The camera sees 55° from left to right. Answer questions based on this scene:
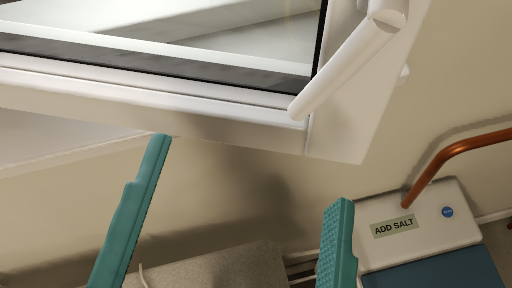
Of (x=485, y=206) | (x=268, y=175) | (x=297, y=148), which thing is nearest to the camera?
(x=297, y=148)

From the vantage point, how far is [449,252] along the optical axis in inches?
43.93

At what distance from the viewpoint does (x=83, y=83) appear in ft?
1.63

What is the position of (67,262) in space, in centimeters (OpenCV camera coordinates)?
(-40.5, 25.4, 105.6)

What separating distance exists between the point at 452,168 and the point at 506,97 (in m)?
0.33

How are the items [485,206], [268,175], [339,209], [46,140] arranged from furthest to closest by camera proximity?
1. [485,206]
2. [268,175]
3. [46,140]
4. [339,209]

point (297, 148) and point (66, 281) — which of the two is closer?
point (297, 148)

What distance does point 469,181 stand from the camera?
130.1 centimetres

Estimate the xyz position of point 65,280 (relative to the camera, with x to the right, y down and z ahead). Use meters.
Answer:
(-0.454, 0.325, 1.171)

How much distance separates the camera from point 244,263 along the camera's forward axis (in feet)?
2.99

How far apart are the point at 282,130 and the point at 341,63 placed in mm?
199

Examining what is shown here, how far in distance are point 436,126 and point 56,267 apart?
0.84 m

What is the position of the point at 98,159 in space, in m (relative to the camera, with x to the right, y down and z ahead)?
(-0.221, 0.022, 0.690)

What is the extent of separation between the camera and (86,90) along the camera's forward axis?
0.49m

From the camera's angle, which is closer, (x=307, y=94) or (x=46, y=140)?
(x=307, y=94)

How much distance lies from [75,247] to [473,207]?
4.056 ft

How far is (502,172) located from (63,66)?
117.8 centimetres

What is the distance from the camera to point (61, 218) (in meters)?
0.84

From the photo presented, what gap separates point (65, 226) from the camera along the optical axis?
87.5 centimetres

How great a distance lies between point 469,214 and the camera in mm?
1139

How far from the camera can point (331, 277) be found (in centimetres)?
28.2

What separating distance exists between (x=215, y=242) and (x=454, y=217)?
0.57m

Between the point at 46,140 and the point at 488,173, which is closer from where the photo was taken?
the point at 46,140
